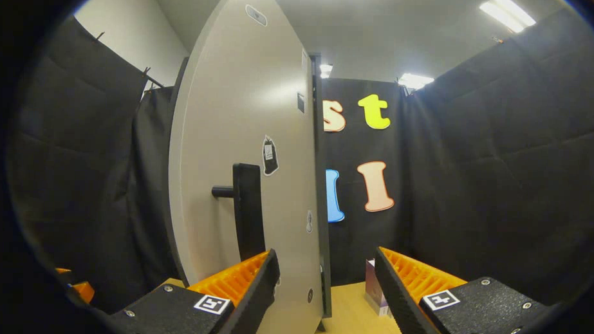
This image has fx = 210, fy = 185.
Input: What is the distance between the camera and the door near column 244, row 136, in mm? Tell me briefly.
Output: Its depth is about 178 mm.
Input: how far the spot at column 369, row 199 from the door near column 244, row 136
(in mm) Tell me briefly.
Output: Roughly 891 mm.
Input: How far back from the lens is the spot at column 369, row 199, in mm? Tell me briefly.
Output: It's 947 mm away.
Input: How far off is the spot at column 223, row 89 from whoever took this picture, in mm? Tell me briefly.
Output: The depth is 147 mm.
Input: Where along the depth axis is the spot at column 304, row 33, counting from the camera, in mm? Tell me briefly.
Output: The depth is 1674 mm.
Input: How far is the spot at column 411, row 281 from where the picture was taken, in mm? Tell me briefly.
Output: 87 mm or so.
